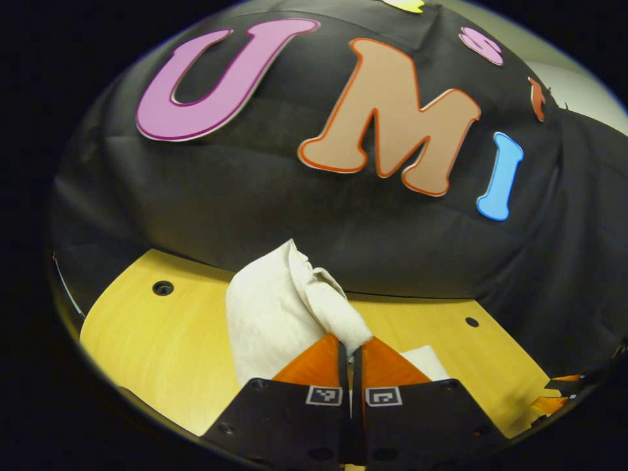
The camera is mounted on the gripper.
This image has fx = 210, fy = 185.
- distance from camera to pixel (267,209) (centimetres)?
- Estimated at 37.2 cm.
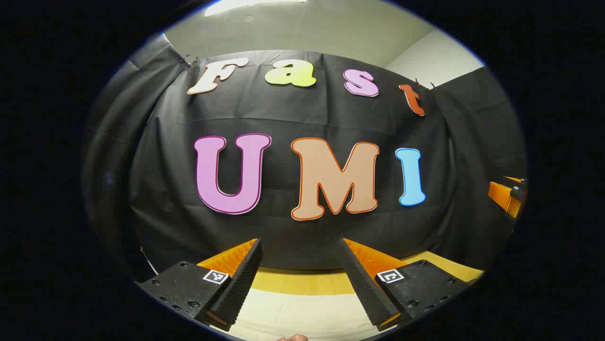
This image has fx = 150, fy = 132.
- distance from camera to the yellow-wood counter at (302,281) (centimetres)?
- Estimated at 47.6 cm.
